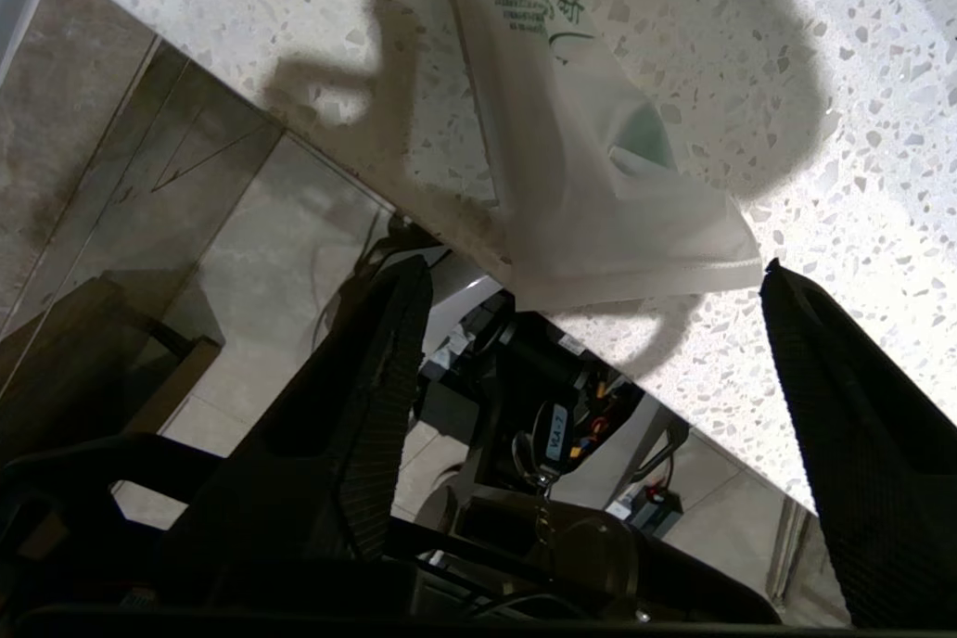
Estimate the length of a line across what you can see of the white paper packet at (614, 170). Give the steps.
Real size ≈ 6.8 cm
Opposite edges: (582, 6), (639, 298)
Size in pixels = √((639 − 582)² + (298 − 6)²) = 298 px
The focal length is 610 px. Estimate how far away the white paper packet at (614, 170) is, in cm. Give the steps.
Distance from the camera = focal length × real size / size in pixels = 610 × 6.8 / 298 = 13.9 cm
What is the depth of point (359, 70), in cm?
14.5
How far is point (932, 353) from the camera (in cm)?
19.0
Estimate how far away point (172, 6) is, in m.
0.138
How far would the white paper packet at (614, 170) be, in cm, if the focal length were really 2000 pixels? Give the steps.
Distance from the camera = focal length × real size / size in pixels = 2000 × 6.8 / 298 = 45.6 cm
